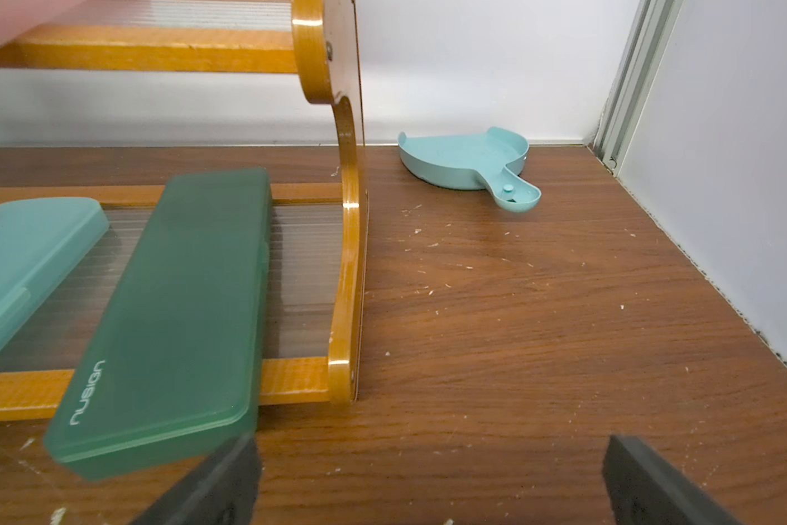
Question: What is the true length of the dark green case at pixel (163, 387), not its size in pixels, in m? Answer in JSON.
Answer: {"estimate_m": 0.192}

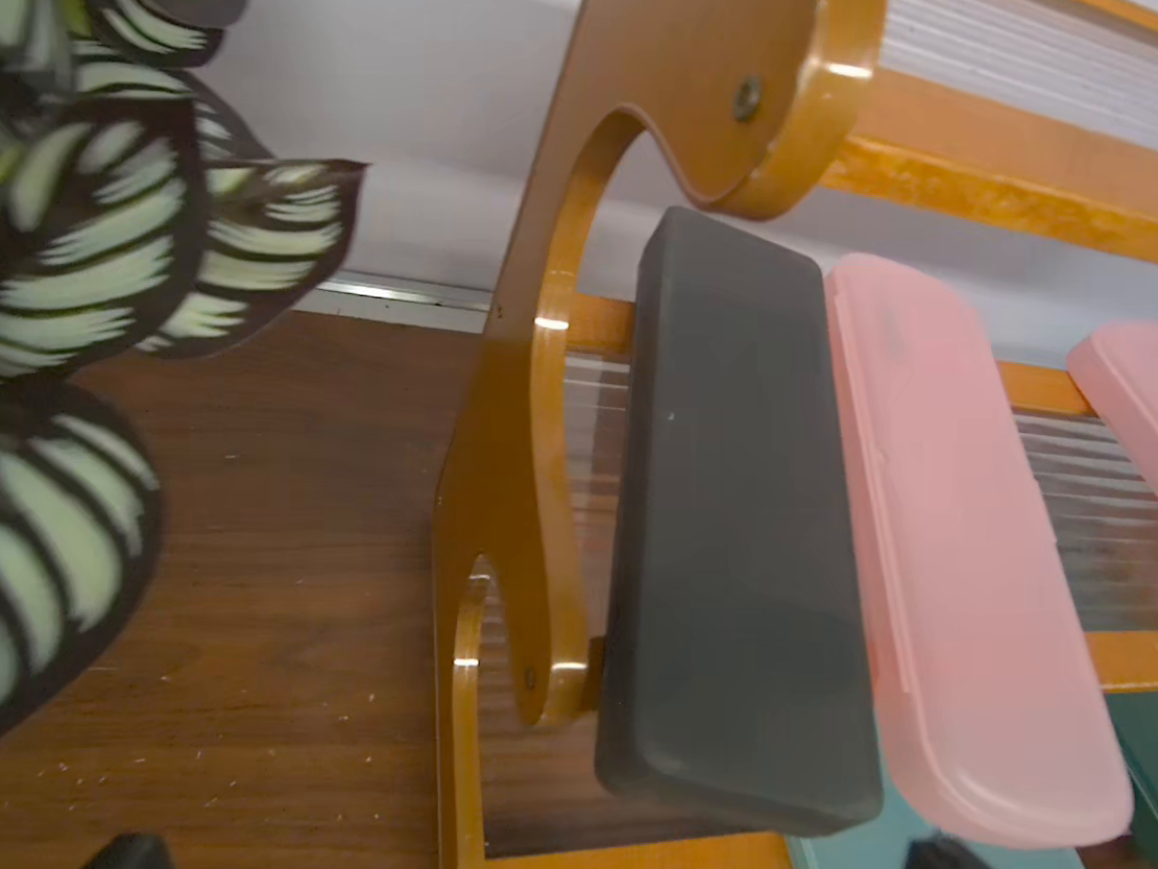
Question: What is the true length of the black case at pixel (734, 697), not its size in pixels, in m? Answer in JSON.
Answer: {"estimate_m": 0.193}

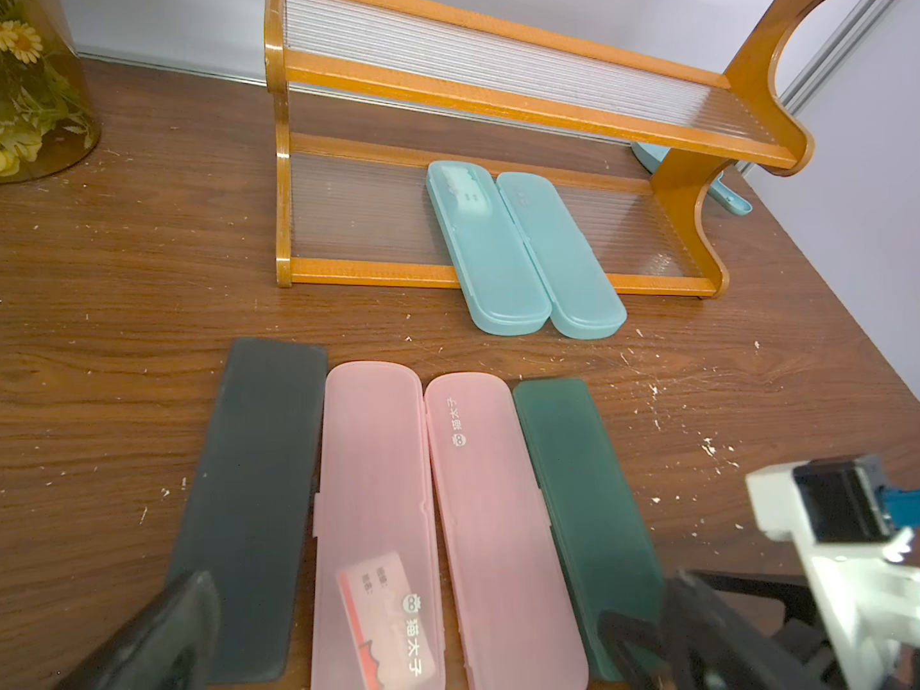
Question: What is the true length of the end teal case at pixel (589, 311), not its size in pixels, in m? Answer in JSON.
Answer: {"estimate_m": 0.204}

